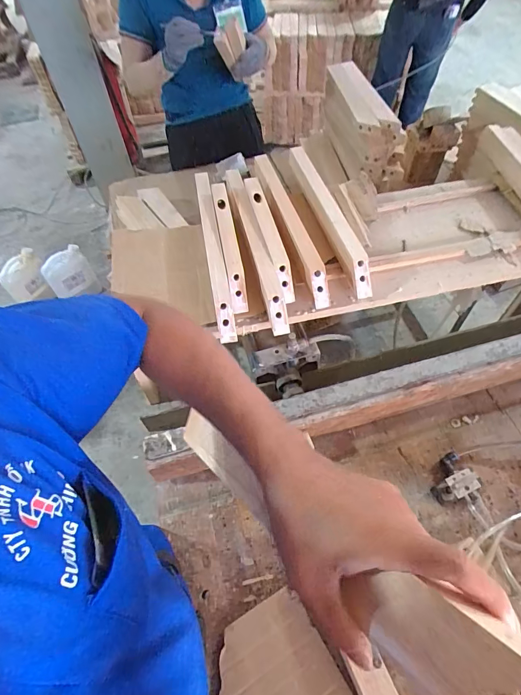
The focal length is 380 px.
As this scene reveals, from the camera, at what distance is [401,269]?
75.2 cm

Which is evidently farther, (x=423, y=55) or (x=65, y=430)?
(x=423, y=55)

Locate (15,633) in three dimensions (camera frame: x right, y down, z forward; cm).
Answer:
(-12.1, 14.2, 18.9)

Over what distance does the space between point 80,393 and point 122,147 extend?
5.895 ft

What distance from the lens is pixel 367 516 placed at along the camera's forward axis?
0.253 metres

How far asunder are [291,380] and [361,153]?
0.805 meters

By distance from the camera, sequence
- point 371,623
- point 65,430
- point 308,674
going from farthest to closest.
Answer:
1. point 308,674
2. point 65,430
3. point 371,623

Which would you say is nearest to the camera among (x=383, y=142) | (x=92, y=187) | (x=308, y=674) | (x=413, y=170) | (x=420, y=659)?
(x=420, y=659)

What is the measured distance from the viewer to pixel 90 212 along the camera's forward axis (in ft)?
7.982

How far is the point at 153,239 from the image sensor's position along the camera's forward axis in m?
0.774

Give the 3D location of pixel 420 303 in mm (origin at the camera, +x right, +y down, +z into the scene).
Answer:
(790, -217, 1877)

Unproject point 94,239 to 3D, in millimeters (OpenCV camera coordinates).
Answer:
(-992, -646, 2274)

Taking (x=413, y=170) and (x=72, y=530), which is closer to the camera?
(x=72, y=530)

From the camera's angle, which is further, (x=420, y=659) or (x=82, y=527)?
(x=82, y=527)

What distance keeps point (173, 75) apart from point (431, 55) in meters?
1.449

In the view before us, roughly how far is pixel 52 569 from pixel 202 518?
476mm

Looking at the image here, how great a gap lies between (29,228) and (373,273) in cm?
231.0

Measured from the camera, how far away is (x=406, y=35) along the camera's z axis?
5.806 feet

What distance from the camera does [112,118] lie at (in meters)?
1.661

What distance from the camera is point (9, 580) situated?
197 mm

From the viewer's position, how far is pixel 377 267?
748 mm

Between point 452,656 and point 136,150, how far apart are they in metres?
2.240

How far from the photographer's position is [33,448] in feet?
0.819
